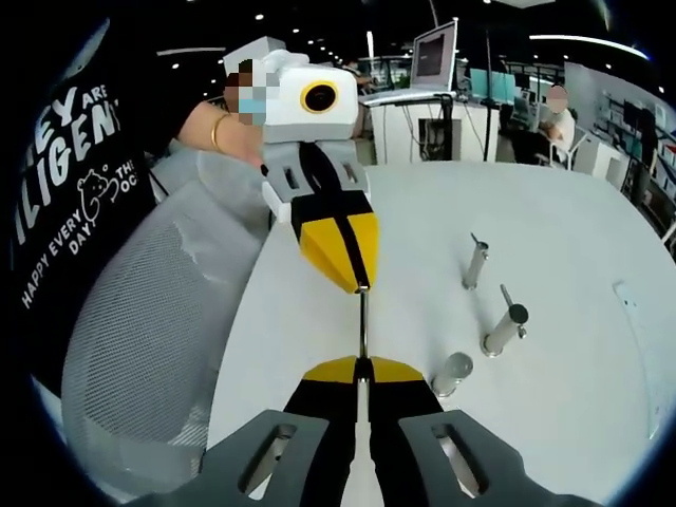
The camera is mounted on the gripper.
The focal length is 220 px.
> Would you say the surface at (285, 209) lies more than 200 mm from where the camera is? Format: JSON
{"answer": false}
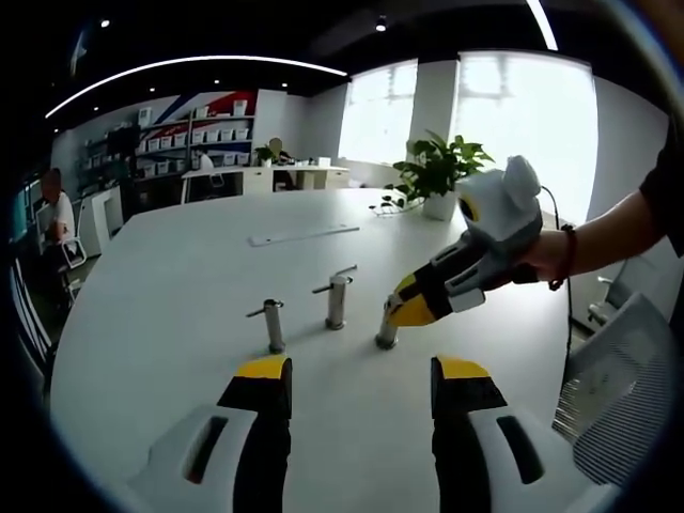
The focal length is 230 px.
> Would you say the surface at (278, 164) lies more than 2000 mm from where the camera is? Format: JSON
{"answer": true}
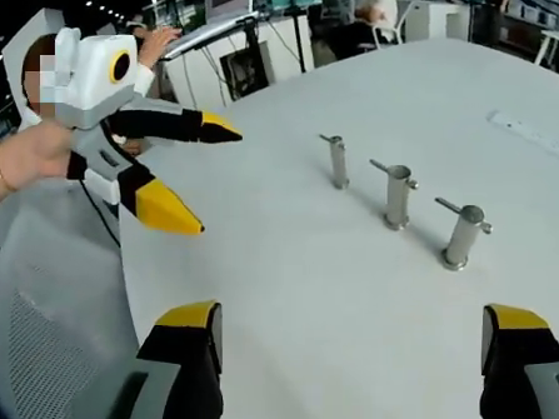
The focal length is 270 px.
> Would you say the surface at (292, 93) lies more than 900 mm from where the camera is? Format: JSON
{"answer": false}
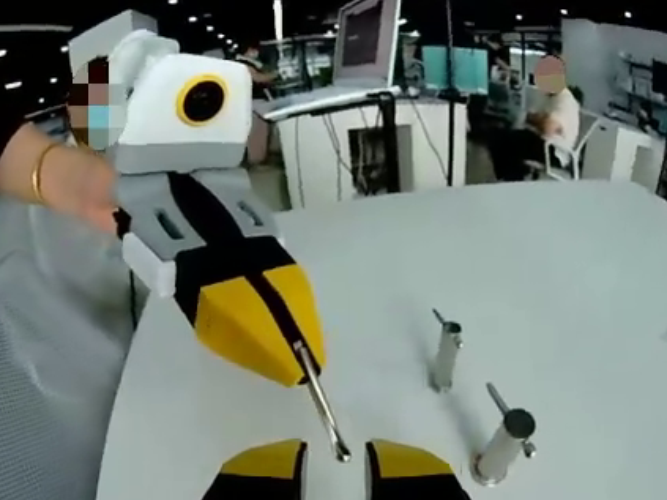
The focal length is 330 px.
> Would you say the surface at (90, 212) lies more than 400 mm from where the camera is? Format: JSON
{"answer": false}
